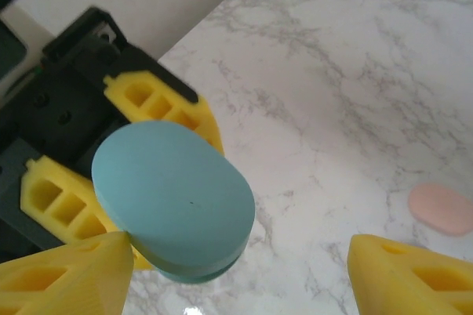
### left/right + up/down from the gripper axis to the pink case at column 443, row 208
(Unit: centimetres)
20.9 cm right / 13.9 cm down

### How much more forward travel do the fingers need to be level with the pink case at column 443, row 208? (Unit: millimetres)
182 mm

